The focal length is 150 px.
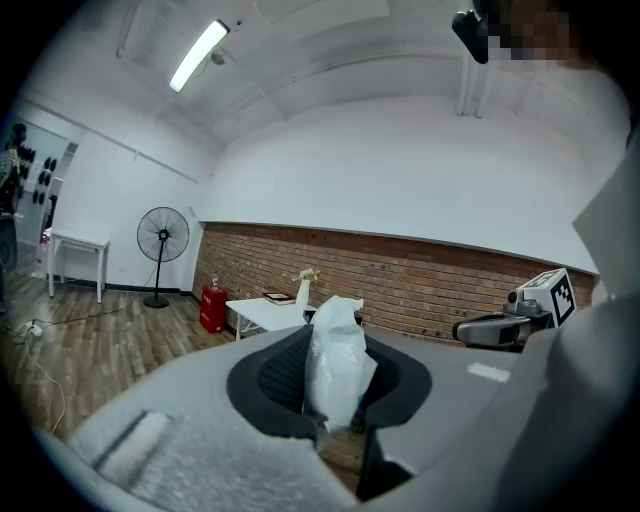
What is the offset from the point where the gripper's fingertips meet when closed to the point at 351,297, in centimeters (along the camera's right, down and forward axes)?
(22.6, 29.7, 105.9)

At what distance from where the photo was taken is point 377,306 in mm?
1077

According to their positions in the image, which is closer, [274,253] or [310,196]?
[310,196]

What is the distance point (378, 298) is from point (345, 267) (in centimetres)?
36.0

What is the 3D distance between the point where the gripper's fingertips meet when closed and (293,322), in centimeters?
86.6

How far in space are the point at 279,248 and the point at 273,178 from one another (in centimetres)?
82.9

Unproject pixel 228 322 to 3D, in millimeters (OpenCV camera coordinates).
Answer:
(-1233, 907, 1702)

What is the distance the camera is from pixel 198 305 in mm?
2132

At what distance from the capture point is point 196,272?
2364 mm

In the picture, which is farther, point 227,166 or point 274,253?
point 227,166

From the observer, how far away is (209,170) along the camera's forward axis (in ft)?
7.868

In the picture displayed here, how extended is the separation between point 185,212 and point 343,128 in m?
2.930

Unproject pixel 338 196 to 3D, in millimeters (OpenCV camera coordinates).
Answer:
(136, -479, 1209)

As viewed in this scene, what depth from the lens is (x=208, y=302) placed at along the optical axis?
1.582 meters

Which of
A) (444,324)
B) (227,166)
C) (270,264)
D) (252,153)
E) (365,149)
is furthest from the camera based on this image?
(227,166)

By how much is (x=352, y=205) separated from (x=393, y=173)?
422 mm

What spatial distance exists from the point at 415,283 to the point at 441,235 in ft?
1.265

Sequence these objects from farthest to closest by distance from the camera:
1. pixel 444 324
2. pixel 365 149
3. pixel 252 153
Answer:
pixel 252 153 → pixel 365 149 → pixel 444 324

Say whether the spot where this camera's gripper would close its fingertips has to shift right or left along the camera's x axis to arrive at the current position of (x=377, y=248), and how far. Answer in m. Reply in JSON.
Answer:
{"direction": "right", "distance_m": 0.429}

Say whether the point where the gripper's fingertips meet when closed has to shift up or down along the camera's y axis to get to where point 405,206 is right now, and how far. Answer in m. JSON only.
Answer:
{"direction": "up", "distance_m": 0.392}

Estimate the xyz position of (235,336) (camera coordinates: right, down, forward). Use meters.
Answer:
(-1.114, 1.067, 1.645)

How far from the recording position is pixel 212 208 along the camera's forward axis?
215.8cm

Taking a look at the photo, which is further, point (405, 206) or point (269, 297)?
point (269, 297)

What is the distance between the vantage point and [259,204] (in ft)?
5.295

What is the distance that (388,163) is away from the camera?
42.25 inches

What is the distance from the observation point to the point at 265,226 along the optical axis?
1713 millimetres

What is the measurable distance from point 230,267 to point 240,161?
1.710 metres
